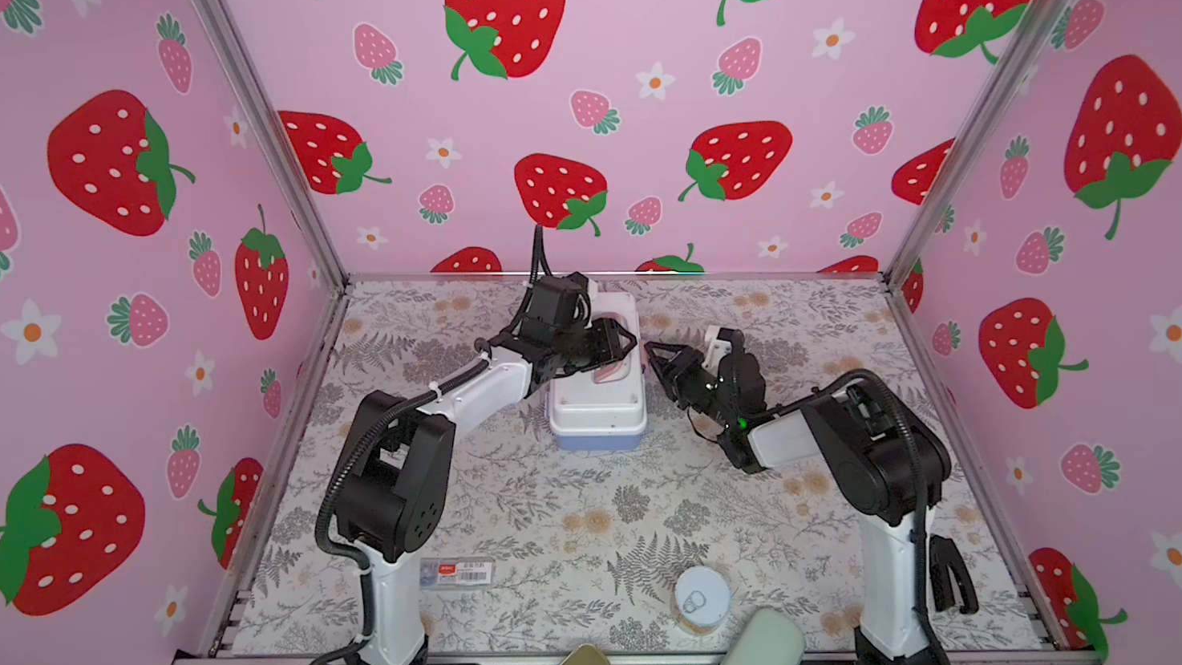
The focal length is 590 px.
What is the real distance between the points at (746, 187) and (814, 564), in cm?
66.7
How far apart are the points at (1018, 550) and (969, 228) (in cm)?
54.4
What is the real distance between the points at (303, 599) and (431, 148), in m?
0.753
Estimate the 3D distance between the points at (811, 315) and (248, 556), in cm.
108.5
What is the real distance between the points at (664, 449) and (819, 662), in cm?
36.7
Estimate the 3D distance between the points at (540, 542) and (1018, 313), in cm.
82.8
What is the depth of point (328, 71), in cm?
93.8
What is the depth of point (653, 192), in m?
1.135
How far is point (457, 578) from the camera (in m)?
0.836
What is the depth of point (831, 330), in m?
1.157
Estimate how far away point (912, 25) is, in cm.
89.0
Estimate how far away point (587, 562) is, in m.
0.871
